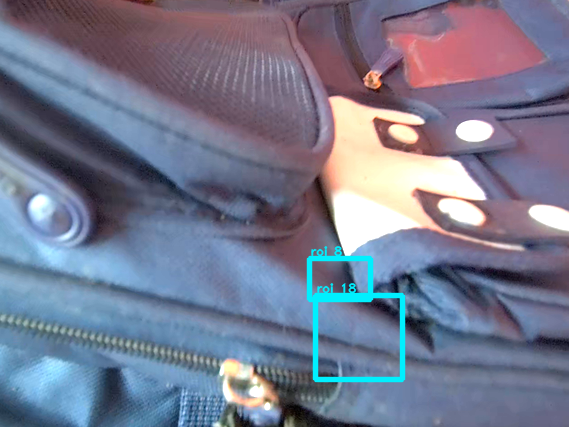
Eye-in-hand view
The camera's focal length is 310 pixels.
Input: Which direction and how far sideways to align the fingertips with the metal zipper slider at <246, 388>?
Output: left: 0.3 cm
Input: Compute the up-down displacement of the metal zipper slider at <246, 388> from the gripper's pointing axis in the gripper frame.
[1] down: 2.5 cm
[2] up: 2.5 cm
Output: 2
